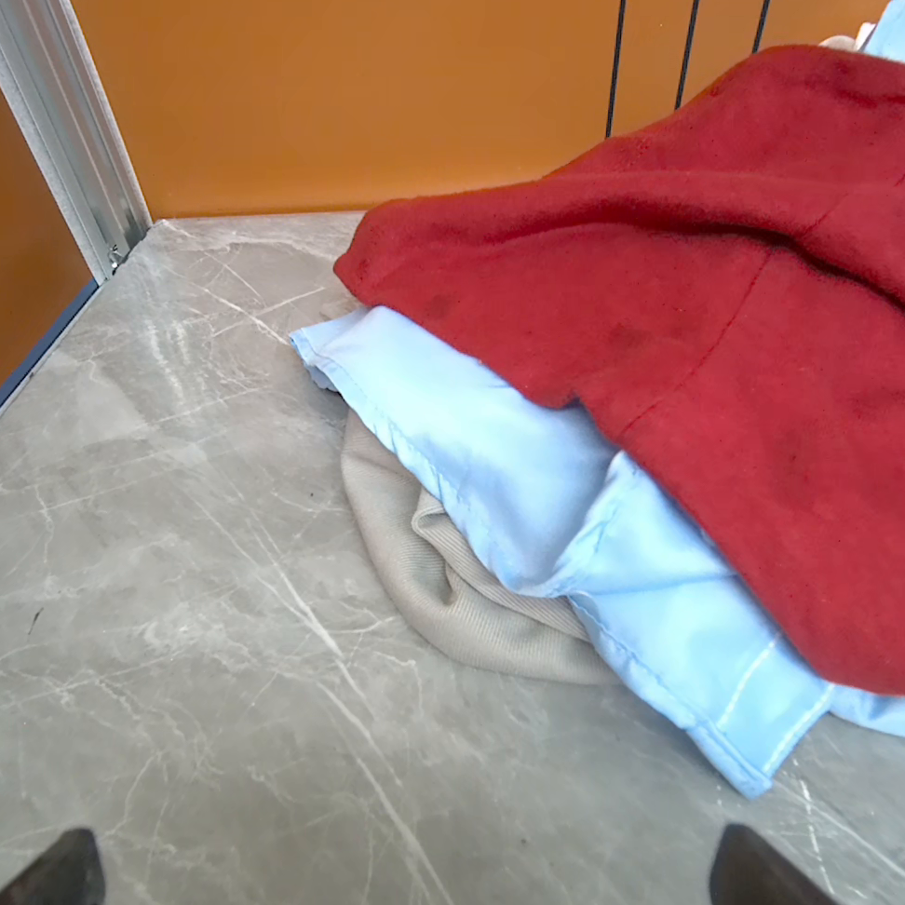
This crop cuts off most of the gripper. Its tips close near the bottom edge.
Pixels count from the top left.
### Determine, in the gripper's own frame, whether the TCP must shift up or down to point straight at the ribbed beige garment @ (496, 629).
down

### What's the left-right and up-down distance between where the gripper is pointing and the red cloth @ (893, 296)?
right by 13.4 centimetres, then up by 5.9 centimetres

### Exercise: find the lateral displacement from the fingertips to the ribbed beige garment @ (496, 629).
right by 2.6 centimetres

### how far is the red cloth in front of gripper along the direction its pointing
around 11.4 centimetres

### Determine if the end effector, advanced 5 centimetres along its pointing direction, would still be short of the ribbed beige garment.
yes

